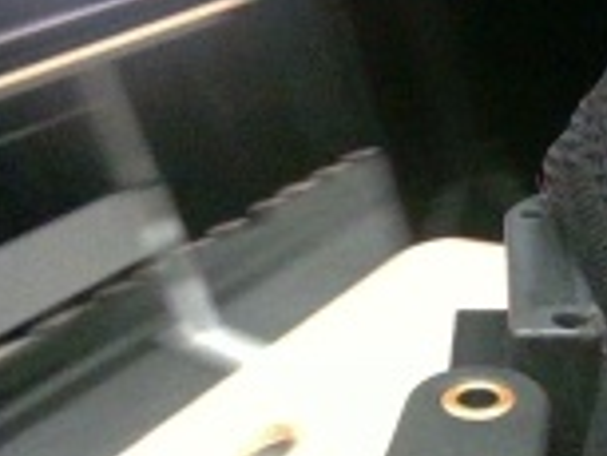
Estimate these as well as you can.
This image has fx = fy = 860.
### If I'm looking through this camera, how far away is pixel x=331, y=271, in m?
About 2.17 m.

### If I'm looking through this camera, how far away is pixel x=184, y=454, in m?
About 0.55 m.

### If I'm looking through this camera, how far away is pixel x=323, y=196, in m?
About 2.66 m.

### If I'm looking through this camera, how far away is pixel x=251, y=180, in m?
About 2.56 m.

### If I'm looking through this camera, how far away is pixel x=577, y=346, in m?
About 0.09 m.

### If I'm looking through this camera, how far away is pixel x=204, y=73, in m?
About 2.41 m.

